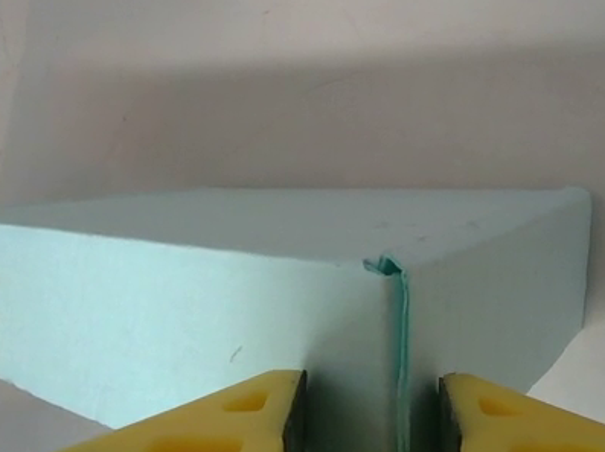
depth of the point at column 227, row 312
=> 11.0 cm.
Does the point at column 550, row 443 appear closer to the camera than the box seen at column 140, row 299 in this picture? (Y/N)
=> Y.
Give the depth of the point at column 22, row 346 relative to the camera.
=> 16.2 cm.
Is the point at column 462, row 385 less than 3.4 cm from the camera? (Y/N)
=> N.
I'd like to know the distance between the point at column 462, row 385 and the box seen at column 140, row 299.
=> 7.0 cm.
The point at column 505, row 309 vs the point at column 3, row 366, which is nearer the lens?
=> The point at column 505, row 309.
